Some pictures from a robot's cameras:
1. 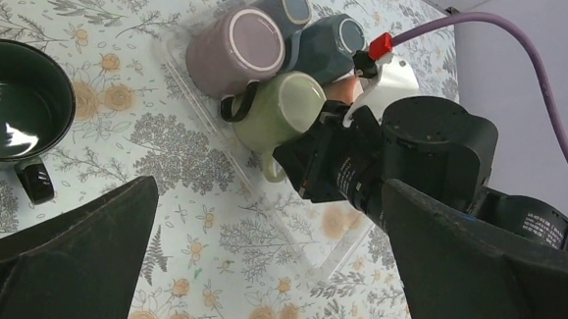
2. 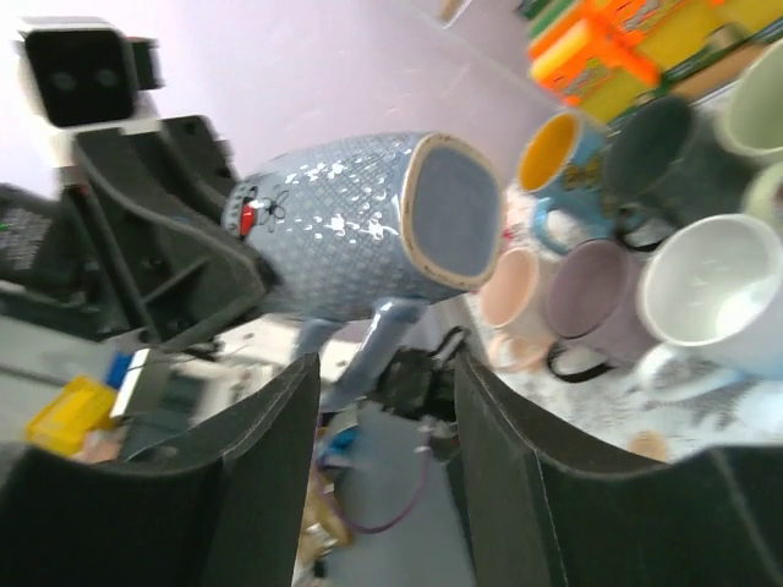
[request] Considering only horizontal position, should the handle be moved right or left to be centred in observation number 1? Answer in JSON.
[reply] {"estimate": "right"}
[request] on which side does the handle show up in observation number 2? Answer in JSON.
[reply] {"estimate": "right"}
